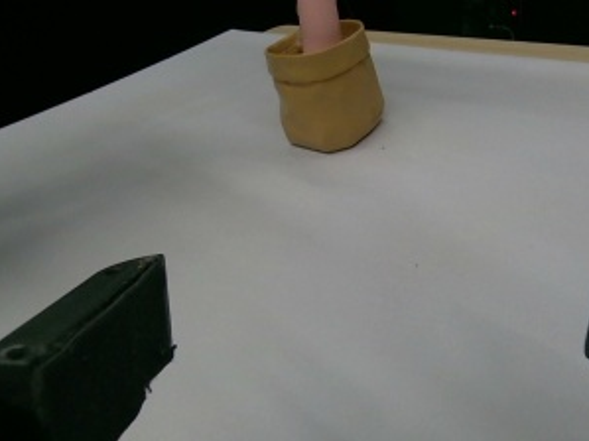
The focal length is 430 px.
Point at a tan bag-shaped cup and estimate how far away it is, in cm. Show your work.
Pixel: (327, 85)
Edge pixels: (317, 53), (342, 148)
Apparent span = sqrt((342 - 317)^2 + (148 - 53)^2) = 98 px
Real span ≈ 7.1 cm
Distance = focal length * real span / apparent span = 430 * 7.1 / 98 = 31.2 cm
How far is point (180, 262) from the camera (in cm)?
26.5
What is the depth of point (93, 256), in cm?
28.5
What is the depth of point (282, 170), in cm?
32.4
